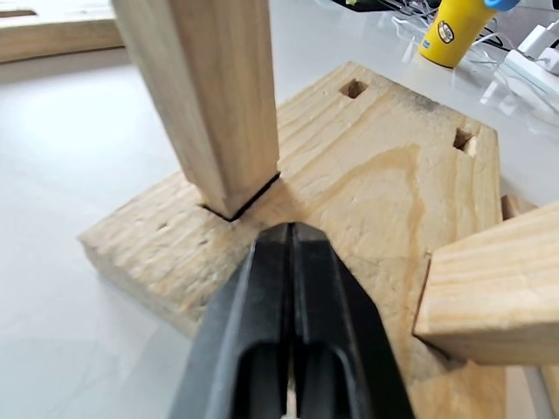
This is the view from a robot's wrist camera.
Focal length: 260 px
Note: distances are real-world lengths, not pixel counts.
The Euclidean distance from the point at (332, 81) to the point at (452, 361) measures 18.0 cm.
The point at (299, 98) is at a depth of 17.1 cm.
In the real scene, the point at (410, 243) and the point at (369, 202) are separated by 2.5 cm, point to point.
